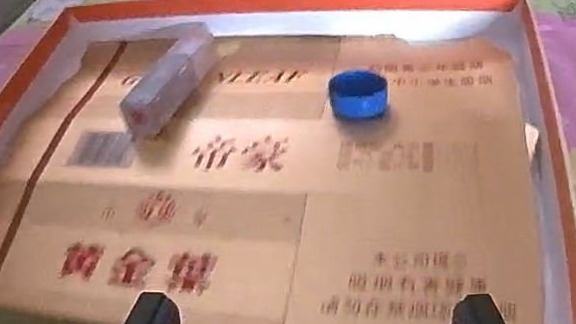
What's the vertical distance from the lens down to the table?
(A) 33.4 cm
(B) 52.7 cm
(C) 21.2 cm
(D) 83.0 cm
(C)
